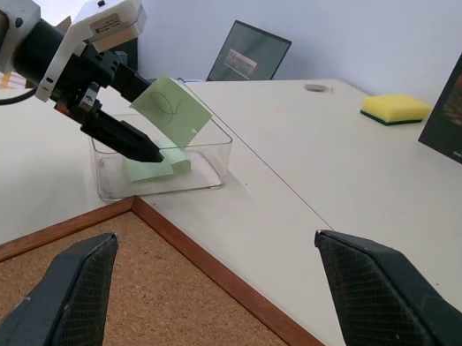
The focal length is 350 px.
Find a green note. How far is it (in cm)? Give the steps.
Location: (166, 105)
Opposite edges: (147, 89), (197, 132)
Span in pixels = √((197 − 147)² + (132 − 89)²) = 66 px
True span ≈ 6.5 cm
Depth = focal length × true span ÷ span in pixels = 350 × 6.5 ÷ 66 = 34.5 cm
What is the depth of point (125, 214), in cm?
34.0
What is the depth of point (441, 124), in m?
0.526
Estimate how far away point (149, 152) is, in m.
0.334
